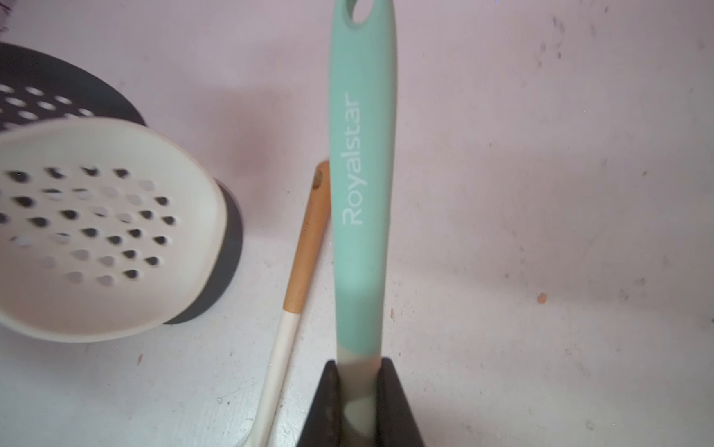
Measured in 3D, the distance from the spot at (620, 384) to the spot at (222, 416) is three hundred five millimetres.
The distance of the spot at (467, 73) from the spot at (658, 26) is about one hundred sixty-one millimetres.
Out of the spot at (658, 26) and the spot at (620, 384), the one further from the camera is the spot at (658, 26).
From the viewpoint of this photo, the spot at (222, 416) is two hundred thirty-eight millimetres away.
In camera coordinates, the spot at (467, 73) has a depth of two hundred sixty-seven millimetres.
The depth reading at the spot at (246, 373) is two hundred forty-one millimetres.
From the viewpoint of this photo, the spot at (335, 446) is sixty-three millimetres away.
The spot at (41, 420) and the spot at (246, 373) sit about two hundred thirty millimetres from each other.
